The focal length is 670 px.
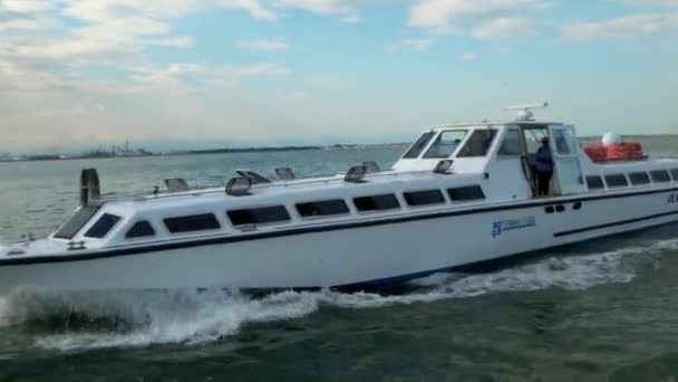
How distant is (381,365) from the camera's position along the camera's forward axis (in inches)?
326

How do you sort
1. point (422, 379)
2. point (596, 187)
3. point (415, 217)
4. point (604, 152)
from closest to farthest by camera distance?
1. point (422, 379)
2. point (415, 217)
3. point (596, 187)
4. point (604, 152)

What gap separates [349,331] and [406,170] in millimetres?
5566

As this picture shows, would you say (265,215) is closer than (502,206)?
Yes

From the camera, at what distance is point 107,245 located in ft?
30.3

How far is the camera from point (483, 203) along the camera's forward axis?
1259cm

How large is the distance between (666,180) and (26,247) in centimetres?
1520

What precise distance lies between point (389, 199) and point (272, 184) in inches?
82.0

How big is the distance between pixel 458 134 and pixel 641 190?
201 inches

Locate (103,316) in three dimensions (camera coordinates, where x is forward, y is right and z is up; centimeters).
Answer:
(923, -327, -174)

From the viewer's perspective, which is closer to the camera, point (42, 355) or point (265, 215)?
point (42, 355)

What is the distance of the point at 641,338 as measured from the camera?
29.5 feet

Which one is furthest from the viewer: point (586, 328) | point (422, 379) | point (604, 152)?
point (604, 152)

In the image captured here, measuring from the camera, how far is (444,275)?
12.1 meters

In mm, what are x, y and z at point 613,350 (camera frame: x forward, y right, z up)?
(8602, 3555, -2055)

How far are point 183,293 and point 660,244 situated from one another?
11.2 metres

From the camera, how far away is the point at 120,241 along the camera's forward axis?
30.6 ft

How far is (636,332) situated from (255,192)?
6.10 meters

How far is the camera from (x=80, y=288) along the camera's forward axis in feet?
29.6

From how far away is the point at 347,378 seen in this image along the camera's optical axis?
7.96 metres

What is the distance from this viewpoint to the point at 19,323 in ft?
30.4

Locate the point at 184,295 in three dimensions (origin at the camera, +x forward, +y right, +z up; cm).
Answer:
(961, -223, -151)

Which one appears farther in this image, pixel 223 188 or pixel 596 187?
pixel 596 187
